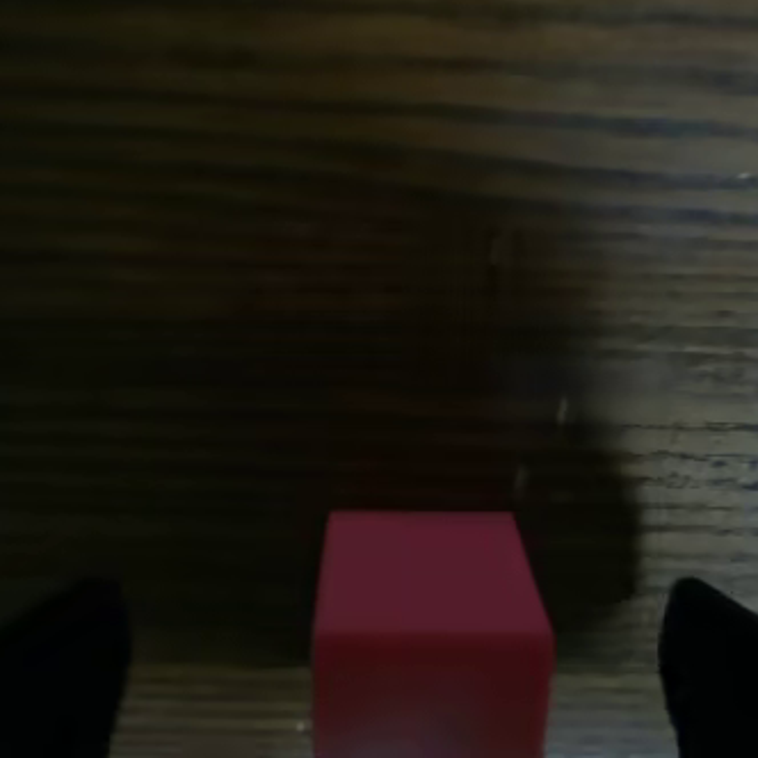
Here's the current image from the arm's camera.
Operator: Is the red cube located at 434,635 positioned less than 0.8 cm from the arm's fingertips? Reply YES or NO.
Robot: NO.
